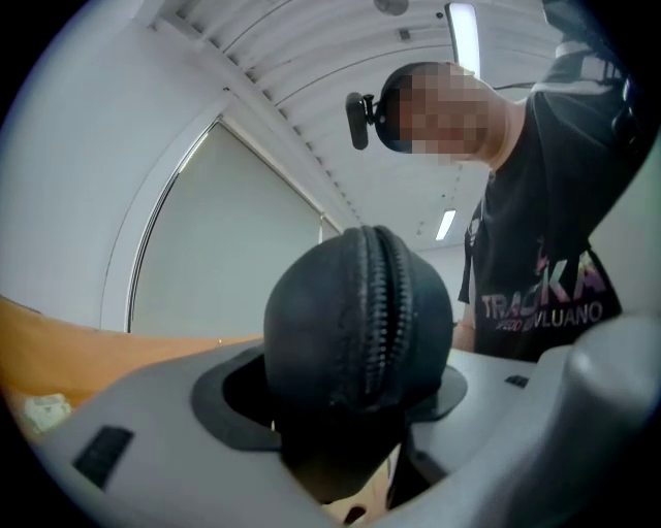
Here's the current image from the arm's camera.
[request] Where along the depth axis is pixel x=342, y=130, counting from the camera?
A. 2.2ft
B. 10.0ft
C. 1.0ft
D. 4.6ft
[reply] D
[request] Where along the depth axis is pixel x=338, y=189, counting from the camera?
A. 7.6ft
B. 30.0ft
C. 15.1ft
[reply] A
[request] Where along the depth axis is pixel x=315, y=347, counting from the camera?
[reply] 0.2ft
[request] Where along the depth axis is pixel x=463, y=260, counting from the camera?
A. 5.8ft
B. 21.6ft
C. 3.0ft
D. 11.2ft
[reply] D
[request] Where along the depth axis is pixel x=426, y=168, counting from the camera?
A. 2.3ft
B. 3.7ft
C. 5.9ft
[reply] C
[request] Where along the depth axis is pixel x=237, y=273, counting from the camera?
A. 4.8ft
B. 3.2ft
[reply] B
